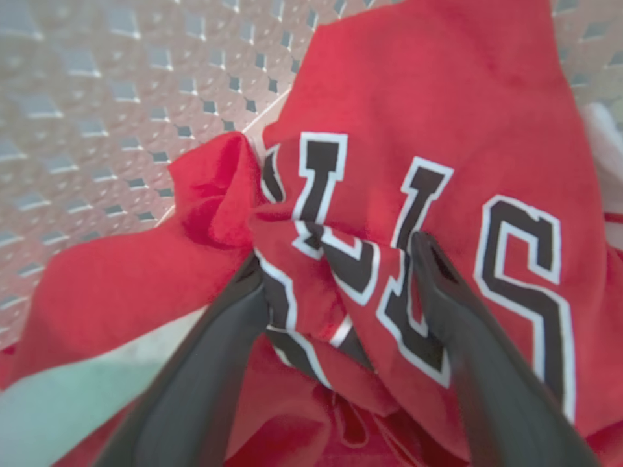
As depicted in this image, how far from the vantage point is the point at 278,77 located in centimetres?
11.9

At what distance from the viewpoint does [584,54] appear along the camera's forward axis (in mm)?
90

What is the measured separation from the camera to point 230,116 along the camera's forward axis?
117mm

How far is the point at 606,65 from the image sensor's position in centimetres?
8.8

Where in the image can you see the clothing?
[442,97]
